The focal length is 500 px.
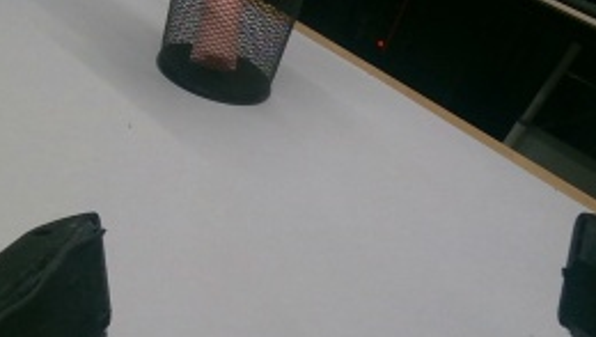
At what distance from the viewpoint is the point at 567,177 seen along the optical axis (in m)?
1.642

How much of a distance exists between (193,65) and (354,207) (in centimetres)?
13.9

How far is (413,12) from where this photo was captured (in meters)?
1.824

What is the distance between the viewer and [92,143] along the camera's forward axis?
247mm

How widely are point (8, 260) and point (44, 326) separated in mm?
11

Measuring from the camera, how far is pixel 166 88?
0.323 meters

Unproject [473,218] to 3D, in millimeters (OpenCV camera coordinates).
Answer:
(113, 33, 321)

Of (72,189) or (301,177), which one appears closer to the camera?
(72,189)

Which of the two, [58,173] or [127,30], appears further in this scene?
[127,30]

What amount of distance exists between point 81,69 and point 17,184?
12.1 cm

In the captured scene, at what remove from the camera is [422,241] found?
277 millimetres

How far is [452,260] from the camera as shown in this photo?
0.892 feet

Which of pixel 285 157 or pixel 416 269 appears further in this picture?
pixel 285 157

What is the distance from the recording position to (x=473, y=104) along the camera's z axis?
174.1 cm

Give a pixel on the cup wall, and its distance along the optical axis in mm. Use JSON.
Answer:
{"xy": [232, 12], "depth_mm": 306}

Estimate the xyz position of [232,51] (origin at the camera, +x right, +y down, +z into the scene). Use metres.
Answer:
(-0.041, -0.073, 0.319)

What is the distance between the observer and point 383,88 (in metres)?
0.481

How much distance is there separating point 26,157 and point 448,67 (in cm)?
171.4
